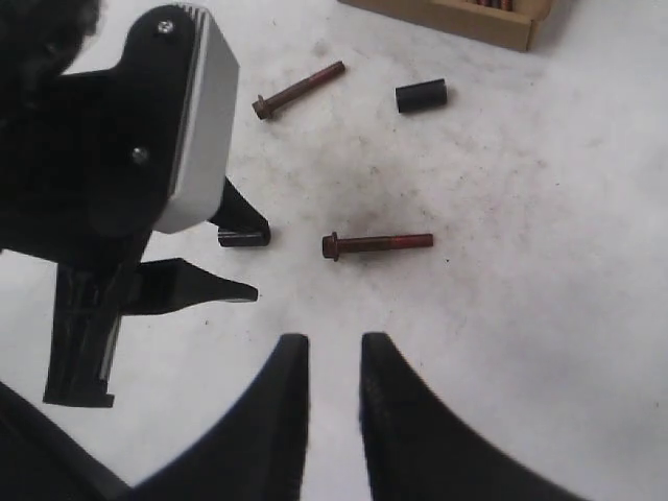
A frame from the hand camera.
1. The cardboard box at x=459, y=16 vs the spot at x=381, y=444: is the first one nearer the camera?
No
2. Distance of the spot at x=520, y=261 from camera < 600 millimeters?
Yes
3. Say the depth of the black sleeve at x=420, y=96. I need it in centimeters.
34.6
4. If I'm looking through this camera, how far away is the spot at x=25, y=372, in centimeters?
39.5
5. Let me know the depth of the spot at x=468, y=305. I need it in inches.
12.8
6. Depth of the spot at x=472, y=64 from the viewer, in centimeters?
35.6
